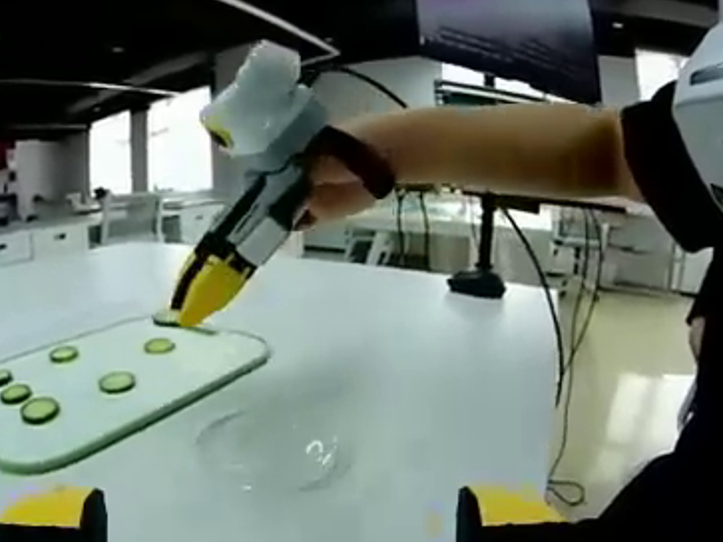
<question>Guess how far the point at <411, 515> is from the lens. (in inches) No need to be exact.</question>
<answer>8 in</answer>
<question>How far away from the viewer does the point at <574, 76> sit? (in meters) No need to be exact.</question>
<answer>0.92 m</answer>
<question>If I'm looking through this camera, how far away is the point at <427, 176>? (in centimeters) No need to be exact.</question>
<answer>33 cm</answer>
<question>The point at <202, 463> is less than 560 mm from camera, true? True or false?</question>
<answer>true</answer>
